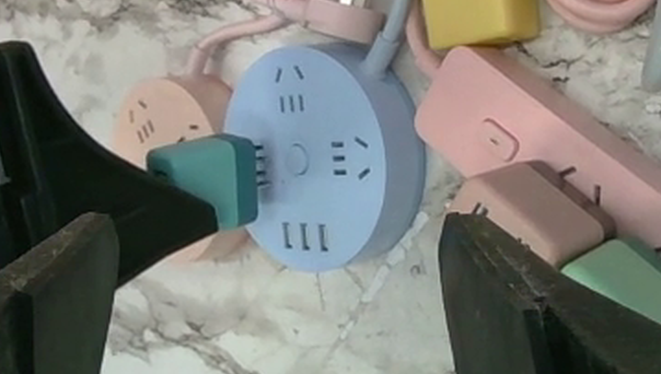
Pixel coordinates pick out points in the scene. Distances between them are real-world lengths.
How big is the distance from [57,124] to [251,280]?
0.20 metres

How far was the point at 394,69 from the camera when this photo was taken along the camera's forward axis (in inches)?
14.39

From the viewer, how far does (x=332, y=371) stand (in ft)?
1.40

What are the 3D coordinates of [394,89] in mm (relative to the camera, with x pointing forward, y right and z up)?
(360, 29, 44)

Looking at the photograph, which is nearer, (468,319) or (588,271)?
(468,319)

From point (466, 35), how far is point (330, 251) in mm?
121

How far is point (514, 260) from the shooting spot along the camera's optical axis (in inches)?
4.56

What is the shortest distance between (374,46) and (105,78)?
0.820ft

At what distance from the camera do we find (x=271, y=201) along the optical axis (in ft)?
1.30

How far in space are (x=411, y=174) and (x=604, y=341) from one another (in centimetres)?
27.1

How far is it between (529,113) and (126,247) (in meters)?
0.17

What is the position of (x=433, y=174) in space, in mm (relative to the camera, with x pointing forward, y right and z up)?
(363, 46, 6)

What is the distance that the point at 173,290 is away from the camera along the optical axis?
513mm

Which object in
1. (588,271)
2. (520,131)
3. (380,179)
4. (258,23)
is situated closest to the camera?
(588,271)

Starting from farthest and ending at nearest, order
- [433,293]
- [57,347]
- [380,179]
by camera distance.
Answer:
1. [433,293]
2. [380,179]
3. [57,347]

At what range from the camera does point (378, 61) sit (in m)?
0.35

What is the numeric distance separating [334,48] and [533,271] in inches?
10.36

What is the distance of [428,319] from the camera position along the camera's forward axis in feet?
1.24

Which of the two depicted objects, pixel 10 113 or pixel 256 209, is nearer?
pixel 10 113

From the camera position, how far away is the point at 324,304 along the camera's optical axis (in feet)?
1.39

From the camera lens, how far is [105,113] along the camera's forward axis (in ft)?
1.77

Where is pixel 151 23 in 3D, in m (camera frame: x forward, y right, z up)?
(0.490, -0.111, 0.102)

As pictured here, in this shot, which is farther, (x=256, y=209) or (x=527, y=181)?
(x=256, y=209)
